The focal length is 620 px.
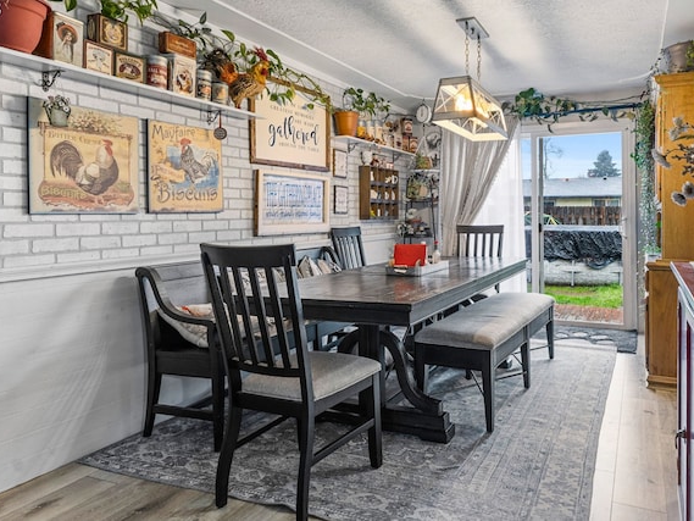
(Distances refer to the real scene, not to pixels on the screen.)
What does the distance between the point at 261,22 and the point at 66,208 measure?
1.69 meters

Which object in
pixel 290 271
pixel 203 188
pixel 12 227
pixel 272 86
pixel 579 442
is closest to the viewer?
pixel 290 271

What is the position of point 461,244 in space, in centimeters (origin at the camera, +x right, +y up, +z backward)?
(99, 14, -533)

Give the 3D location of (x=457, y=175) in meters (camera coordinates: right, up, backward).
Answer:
(1.11, 0.86, -6.19)

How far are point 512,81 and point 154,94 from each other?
130 inches

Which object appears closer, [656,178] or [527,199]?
[656,178]

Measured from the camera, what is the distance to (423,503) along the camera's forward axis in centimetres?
233

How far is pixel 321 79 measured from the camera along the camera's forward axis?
4931mm

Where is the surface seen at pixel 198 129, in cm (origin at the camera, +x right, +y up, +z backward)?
(-86, 75, -352)

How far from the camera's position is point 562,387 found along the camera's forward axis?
3.89 metres

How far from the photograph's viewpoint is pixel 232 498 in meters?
2.37

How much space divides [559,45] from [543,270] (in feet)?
8.30

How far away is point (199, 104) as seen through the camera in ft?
11.5

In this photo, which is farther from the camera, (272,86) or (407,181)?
(407,181)

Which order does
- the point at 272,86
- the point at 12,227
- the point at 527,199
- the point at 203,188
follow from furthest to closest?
1. the point at 527,199
2. the point at 272,86
3. the point at 203,188
4. the point at 12,227

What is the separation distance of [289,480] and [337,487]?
0.22m

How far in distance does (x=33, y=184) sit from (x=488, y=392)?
2284 mm

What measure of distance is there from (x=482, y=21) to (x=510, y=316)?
69.4 inches

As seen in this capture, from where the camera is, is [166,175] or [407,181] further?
[407,181]

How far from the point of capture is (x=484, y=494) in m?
2.40

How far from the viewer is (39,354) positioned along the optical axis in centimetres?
262

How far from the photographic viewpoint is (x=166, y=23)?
3.30m

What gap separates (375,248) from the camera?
5916mm
